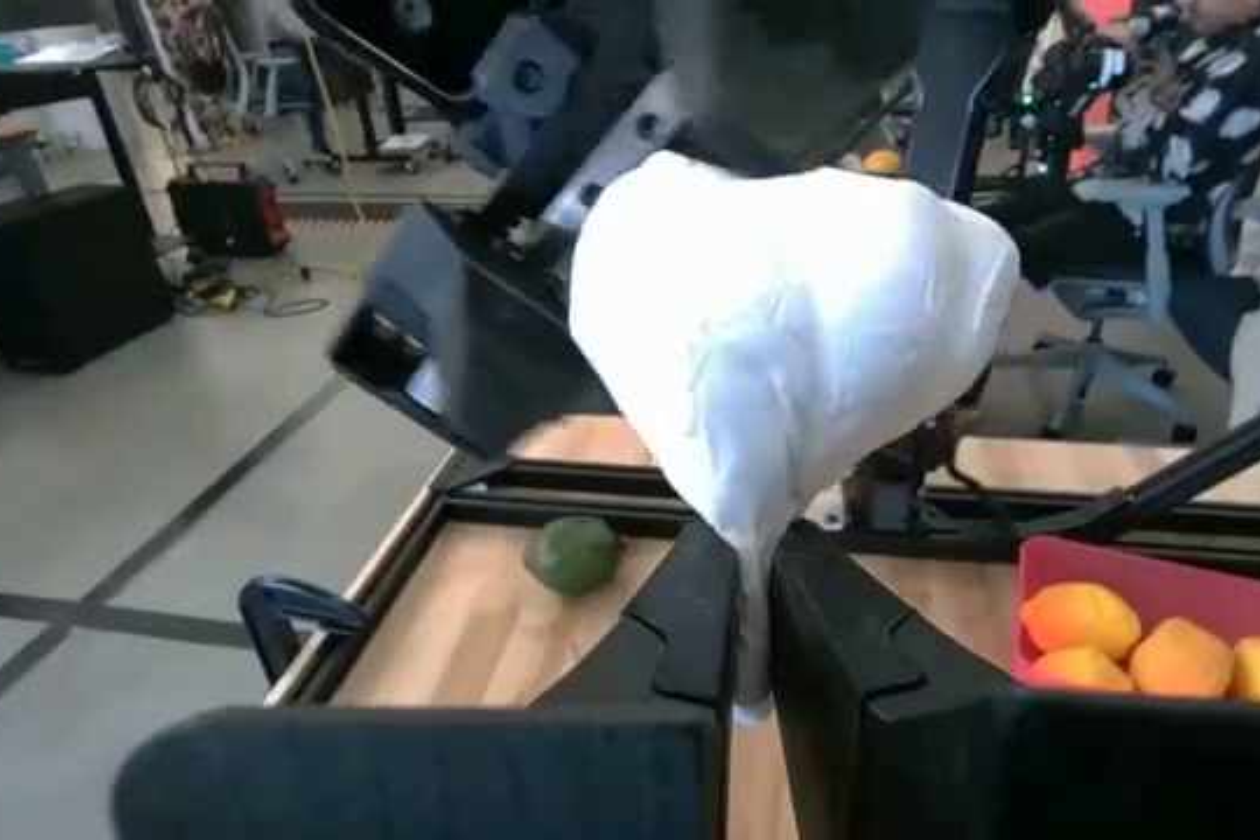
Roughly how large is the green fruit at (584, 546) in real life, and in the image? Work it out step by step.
Real span ≈ 6.0 cm
Opposite edges: (546, 585), (605, 525)
Span in the image = sqrt((605 - 546)^2 + (585 - 525)^2) = 84 px
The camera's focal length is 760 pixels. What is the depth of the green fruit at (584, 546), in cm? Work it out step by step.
Depth = focal length * real span / span in the image = 760 * 6.0 / 84 = 54.3 cm
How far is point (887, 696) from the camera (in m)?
0.06
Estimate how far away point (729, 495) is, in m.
0.09
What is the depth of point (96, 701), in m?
1.56
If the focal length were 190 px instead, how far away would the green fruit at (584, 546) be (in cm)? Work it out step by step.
Depth = focal length * real span / span in the image = 190 * 6.0 / 84 = 13.6 cm
